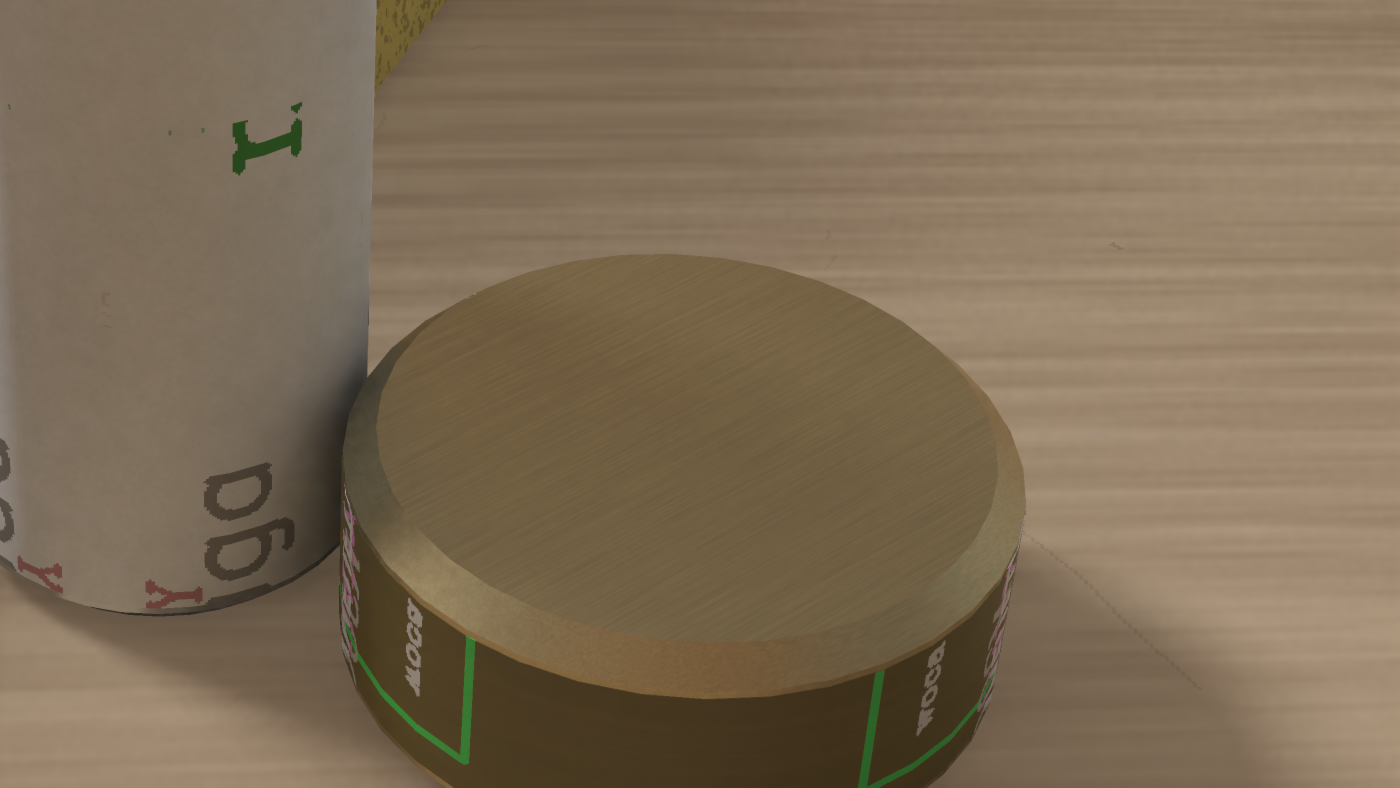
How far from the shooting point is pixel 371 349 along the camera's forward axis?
477 mm

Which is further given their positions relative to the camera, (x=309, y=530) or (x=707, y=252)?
(x=707, y=252)

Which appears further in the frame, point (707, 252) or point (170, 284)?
point (707, 252)

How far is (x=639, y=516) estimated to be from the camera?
397mm

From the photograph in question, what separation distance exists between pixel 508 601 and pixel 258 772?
0.05 meters

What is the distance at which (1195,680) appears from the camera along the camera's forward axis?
1.425 ft

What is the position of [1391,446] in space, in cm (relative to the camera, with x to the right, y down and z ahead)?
(10.0, 0.8, 47.8)

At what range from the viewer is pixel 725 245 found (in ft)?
1.66

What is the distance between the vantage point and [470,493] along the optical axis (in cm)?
39.8

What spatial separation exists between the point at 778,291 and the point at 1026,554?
0.170 feet

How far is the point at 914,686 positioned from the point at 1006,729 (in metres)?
0.04

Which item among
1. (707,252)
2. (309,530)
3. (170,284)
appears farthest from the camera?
(707,252)

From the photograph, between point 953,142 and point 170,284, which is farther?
point 953,142

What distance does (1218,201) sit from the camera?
1.723 feet

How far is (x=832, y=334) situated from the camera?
16.89 inches

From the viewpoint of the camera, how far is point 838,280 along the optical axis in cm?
50.0

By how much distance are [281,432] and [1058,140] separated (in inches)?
6.73

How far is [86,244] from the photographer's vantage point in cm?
38.8

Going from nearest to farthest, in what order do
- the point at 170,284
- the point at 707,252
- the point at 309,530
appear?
the point at 170,284, the point at 309,530, the point at 707,252

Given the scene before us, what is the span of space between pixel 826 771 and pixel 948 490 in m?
0.04

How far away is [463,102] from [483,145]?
1.3 cm

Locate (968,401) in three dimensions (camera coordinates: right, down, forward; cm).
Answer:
(3.4, 0.1, 42.0)

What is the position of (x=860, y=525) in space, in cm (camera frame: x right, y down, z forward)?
(1.9, 1.6, 39.9)
